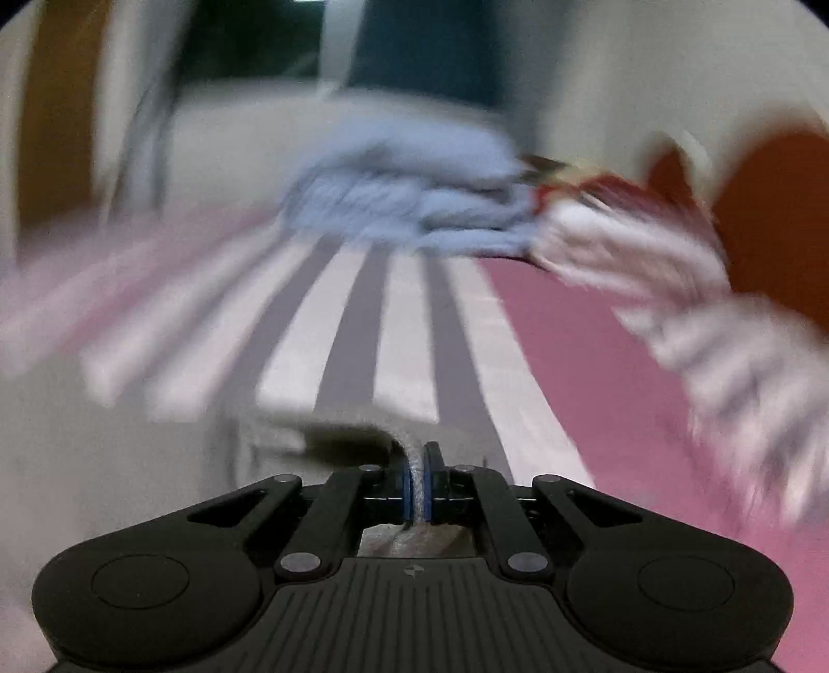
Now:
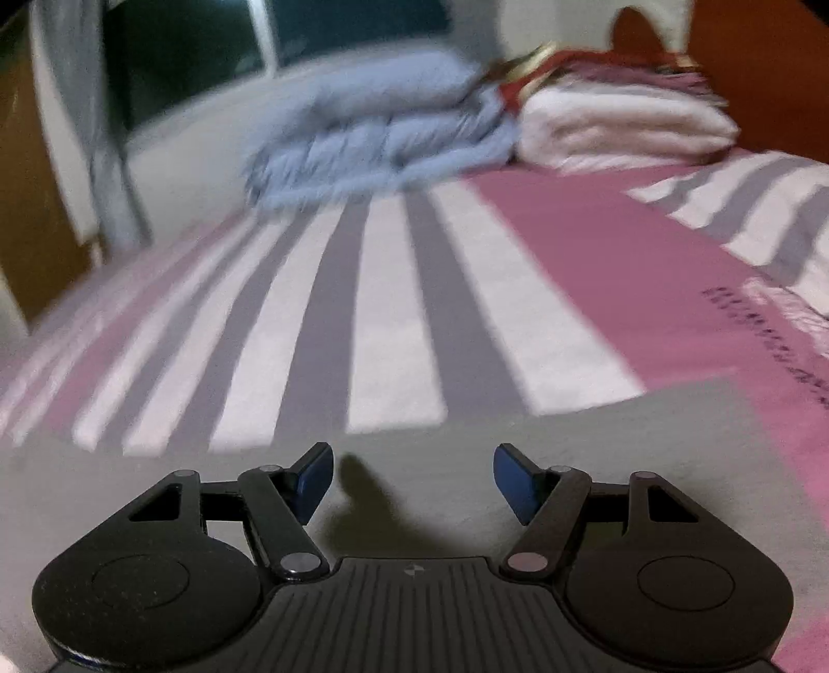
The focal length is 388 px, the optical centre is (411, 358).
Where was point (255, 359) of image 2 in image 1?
[286, 370]
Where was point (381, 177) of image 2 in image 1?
[406, 234]
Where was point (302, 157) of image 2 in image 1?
[345, 190]
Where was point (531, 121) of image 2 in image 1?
[551, 226]
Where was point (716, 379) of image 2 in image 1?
[645, 481]
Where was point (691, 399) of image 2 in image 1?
[623, 490]
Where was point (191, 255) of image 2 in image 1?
[213, 243]
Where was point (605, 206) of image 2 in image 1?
[592, 322]
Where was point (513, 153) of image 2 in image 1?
[527, 251]
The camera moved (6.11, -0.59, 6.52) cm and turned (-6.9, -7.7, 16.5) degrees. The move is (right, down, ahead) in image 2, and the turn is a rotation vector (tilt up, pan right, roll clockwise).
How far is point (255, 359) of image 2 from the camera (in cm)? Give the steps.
Same point in image 1: (286, 370)
Lens distortion: too large to triangulate
Estimated depth ~ 30.9 cm
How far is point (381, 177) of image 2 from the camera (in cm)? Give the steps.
Same point in image 1: (406, 234)
Lens distortion: too large to triangulate
Estimated depth ~ 65.8 cm
